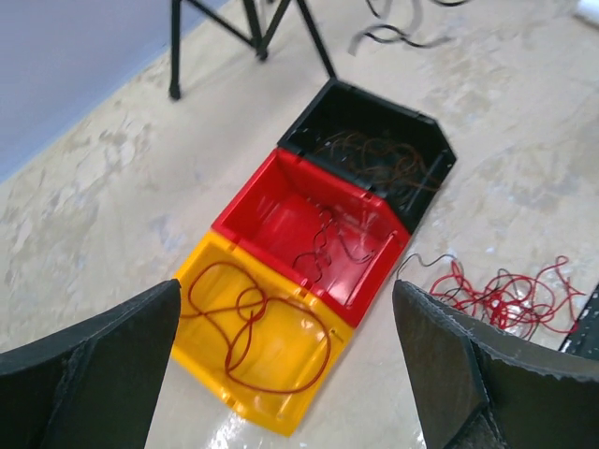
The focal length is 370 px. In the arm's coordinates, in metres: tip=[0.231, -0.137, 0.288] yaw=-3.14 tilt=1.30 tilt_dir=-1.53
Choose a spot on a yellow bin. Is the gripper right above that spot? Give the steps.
Yellow bin: pixel (258, 339)
Where the gripper would land: (324, 355)
Offset right in the picture ≈ -0.075 m
Offset up in the picture ≈ 0.022 m
Picture right, in the arm's axes = (cos(yaw), sin(yaw)) = (cos(-3.14), sin(-3.14)) = (-1.000, -0.002)
Picture up, in the arm's axes = (-sin(yaw), cos(yaw)) = (0.002, -1.000)
Move = offset right × picture right + offset up × picture up = -0.075 × (-1.000, -0.002) + 0.022 × (0.002, -1.000) = (0.075, -0.022) m
Goal = tip + move = (0.231, -0.137) + (0.075, -0.022) = (0.306, -0.159) m
Length of the move = √(0.075² + (-0.022)²) = 0.078 m
Lined up (within 0.02 m)? 0.078 ≥ 0.02, so no
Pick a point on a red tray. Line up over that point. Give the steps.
Red tray: pixel (294, 210)
Where the gripper would land: (324, 355)
Offset right in the picture ≈ -0.037 m
Offset up in the picture ≈ 0.181 m
Picture right, in the arm's axes = (cos(yaw), sin(yaw)) = (cos(-3.14), sin(-3.14)) = (-1.000, -0.002)
Picture up, in the arm's axes = (-sin(yaw), cos(yaw)) = (0.002, -1.000)
Move = offset right × picture right + offset up × picture up = -0.037 × (-1.000, -0.002) + 0.181 × (0.002, -1.000) = (0.037, -0.181) m
Goal = tip + move = (0.231, -0.137) + (0.037, -0.181) = (0.268, -0.318) m
Length of the move = √(0.037² + (-0.181)²) = 0.185 m
Lined up before the move (within 0.02 m)? 0.185 ≥ 0.02, so no
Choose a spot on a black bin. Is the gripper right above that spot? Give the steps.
Black bin: pixel (387, 149)
Where the gripper would land: (324, 355)
Offset right in the picture ≈ 0.087 m
Offset up in the picture ≈ 0.259 m
Picture right, in the arm's axes = (cos(yaw), sin(yaw)) = (cos(-3.14), sin(-3.14)) = (-1.000, -0.002)
Picture up, in the arm's axes = (-sin(yaw), cos(yaw)) = (0.002, -1.000)
Move = offset right × picture right + offset up × picture up = 0.087 × (-1.000, -0.002) + 0.259 × (0.002, -1.000) = (-0.086, -0.259) m
Goal = tip + move = (0.231, -0.137) + (-0.086, -0.259) = (0.145, -0.396) m
Length of the move = √((-0.086)² + (-0.259)²) = 0.273 m
Lined up (within 0.02 m)? 0.273 ≥ 0.02, so no
